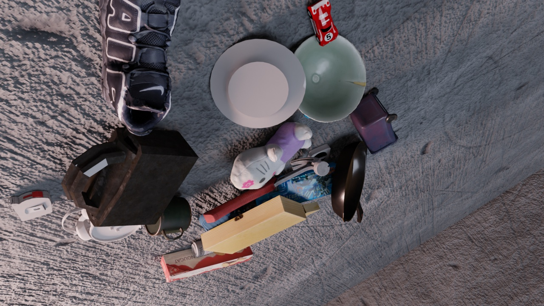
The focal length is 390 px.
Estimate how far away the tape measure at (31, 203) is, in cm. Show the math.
Edges: (12, 208), (49, 197)
Physical size ≈ 7.2 cm
Apparent size = sqrt((49 - 12)^2 + (208 - 197)^2) = 39 px
Distance from the camera = focal length * physical size / apparent size = 390 * 7.2 / 39 = 72.0 cm
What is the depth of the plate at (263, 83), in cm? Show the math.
Edges: (209, 83), (305, 83)
Physical size ≈ 17.2 cm
Apparent size = 305 - 209 = 96 px
Distance from the camera = focal length * physical size / apparent size = 390 * 17.2 / 96 = 69.9 cm
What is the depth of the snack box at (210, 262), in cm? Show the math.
Edges: (163, 270), (250, 247)
Physical size ≈ 27.1 cm
Apparent size = sqrt((250 - 163)^2 + (270 - 247)^2) = 90 px
Distance from the camera = focal length * physical size / apparent size = 390 * 27.1 / 90 = 117.4 cm
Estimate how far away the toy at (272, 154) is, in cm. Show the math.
Edges: (232, 184), (309, 128)
Physical size ≈ 21.9 cm
Apparent size = sqrt((309 - 232)^2 + (184 - 128)^2) = 95 px
Distance from the camera = focal length * physical size / apparent size = 390 * 21.9 / 95 = 89.9 cm
